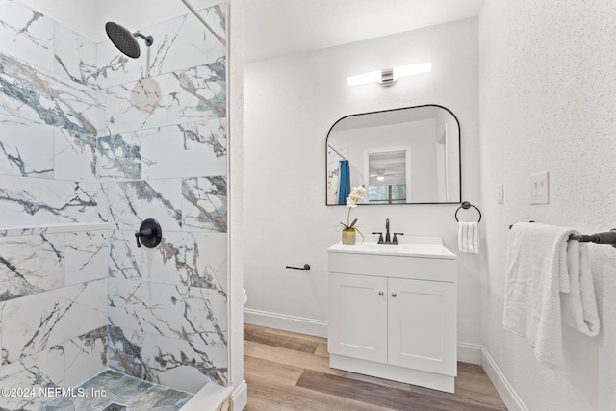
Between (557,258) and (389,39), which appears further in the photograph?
(389,39)

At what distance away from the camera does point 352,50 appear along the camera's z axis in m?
2.13

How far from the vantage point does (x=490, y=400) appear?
1438mm

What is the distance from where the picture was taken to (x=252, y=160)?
2438mm

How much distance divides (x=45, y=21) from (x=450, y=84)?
8.13ft

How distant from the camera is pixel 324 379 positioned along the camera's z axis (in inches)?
64.0

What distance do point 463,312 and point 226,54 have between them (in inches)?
89.6

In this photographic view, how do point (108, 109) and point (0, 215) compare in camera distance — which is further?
point (108, 109)

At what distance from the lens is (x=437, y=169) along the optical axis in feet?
6.30

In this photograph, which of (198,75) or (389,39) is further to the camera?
(389,39)

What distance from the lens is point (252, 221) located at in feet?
7.99

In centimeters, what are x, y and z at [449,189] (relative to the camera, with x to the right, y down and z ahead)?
(106, -12, 190)

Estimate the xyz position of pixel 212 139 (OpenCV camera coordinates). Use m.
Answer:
(-0.50, -0.34, 1.31)

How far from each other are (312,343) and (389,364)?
2.27 feet

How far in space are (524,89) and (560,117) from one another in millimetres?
352

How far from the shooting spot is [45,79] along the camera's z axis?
1.28 meters

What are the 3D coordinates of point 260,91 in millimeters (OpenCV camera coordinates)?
(-455, -1085, 2422)

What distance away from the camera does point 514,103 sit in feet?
4.29

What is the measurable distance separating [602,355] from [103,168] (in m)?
2.34

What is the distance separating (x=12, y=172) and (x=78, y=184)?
10.6 inches

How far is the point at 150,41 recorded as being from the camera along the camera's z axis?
140 cm

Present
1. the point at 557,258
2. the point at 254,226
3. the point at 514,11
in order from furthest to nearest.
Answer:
the point at 254,226
the point at 514,11
the point at 557,258

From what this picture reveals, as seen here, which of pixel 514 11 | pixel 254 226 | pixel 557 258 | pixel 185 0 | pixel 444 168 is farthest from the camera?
pixel 254 226
